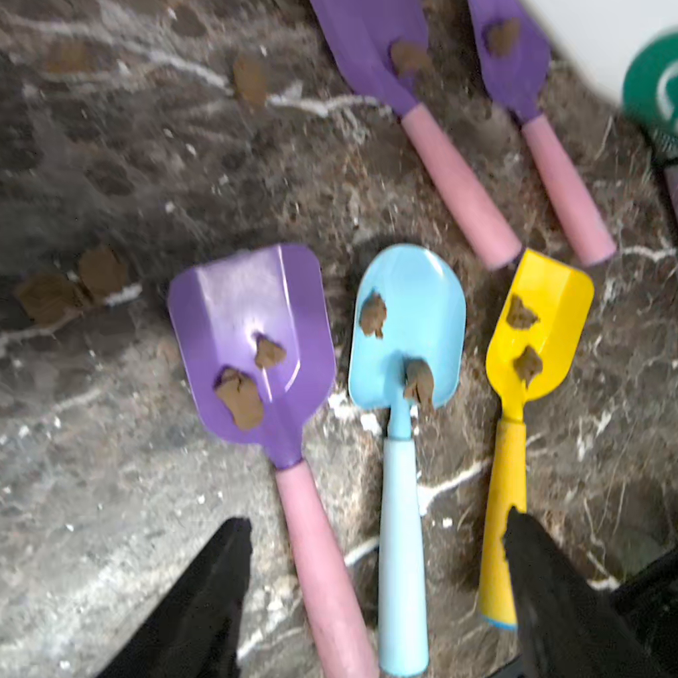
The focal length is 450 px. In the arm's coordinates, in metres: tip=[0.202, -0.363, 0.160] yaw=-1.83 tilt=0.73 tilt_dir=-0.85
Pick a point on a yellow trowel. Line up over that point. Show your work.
Yellow trowel: at (551, 295)
Where the gripper would land: (244, 424)
Error right in the image ≈ 0.194 m
Error up in the image ≈ 0.064 m
Image right, in the arm's axes = (cos(yaw), sin(yaw)) = (cos(-1.83), sin(-1.83)) = (-0.256, -0.967)
Image up, in the arm's axes = (-sin(yaw), cos(yaw)) = (0.967, -0.256)
Move = error right × image right + error up × image up = 0.194 × (-0.256, -0.967) + 0.064 × (0.967, -0.256) = (0.012, -0.204) m
Target = tip + move = (0.202, -0.363) + (0.012, -0.204) = (0.214, -0.567) m
Length of the move = √(0.012² + (-0.204)²) = 0.204 m
Lined up before the move (within 0.02 m)? 0.204 ≥ 0.02, so no
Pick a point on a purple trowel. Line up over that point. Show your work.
Purple trowel: at (514, 74)
Where the gripper would land: (244, 424)
Error right in the image ≈ 0.175 m
Error up in the image ≈ 0.207 m
Image right, in the arm's axes = (cos(yaw), sin(yaw)) = (cos(-1.83), sin(-1.83)) = (-0.256, -0.967)
Image up, in the arm's axes = (-sin(yaw), cos(yaw)) = (0.967, -0.256)
Move = error right × image right + error up × image up = 0.175 × (-0.256, -0.967) + 0.207 × (0.967, -0.256) = (0.155, -0.222) m
Target = tip + move = (0.202, -0.363) + (0.155, -0.222) = (0.357, -0.585) m
Length of the move = √(0.155² + (-0.222)²) = 0.271 m
Lined up before the move (within 0.02 m)? 0.271 ≥ 0.02, so no
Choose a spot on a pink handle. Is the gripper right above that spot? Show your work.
Pink handle: at (492, 238)
Where the gripper would land: (244, 424)
Error right in the image ≈ 0.134 m
Error up in the image ≈ 0.092 m
Image right, in the arm's axes = (cos(yaw), sin(yaw)) = (cos(-1.83), sin(-1.83)) = (-0.256, -0.967)
Image up, in the arm's axes = (-sin(yaw), cos(yaw)) = (0.967, -0.256)
Move = error right × image right + error up × image up = 0.134 × (-0.256, -0.967) + 0.092 × (0.967, -0.256) = (0.055, -0.153) m
Target = tip + move = (0.202, -0.363) + (0.055, -0.153) = (0.257, -0.516) m
Length of the move = √(0.055² + (-0.153)²) = 0.163 m
Lined up (within 0.02 m)? 0.163 ≥ 0.02, so no
